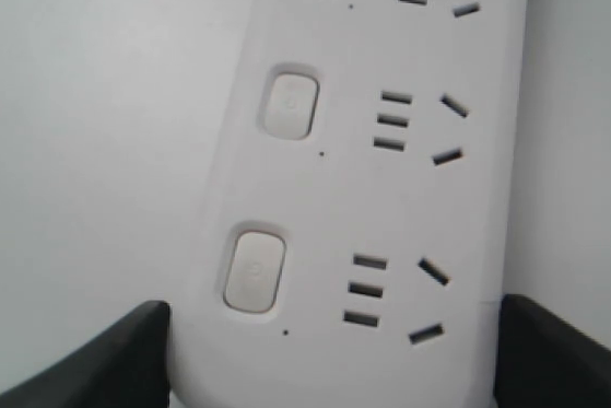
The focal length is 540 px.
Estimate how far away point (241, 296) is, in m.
0.11
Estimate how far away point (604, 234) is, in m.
0.15
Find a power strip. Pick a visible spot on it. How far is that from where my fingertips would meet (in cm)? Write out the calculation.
Where the fingertips would meet: pixel (335, 358), depth ~ 12.0 cm
Power strip: pixel (336, 315), depth ~ 11.2 cm
Ahead = object depth - fingertip depth = 11.2 - 12.0 = -0.8 cm
Right of the fingertips ~ 0.0 cm
Down from the fingertips ~ -1.1 cm
Straight-line distance = sqrt(ahead**2 + right**2 + down**2) = sqrt((-0.8)**2 + 0.0**2 + (-1.1)**2) = 1.4 cm
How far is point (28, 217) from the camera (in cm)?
14.9
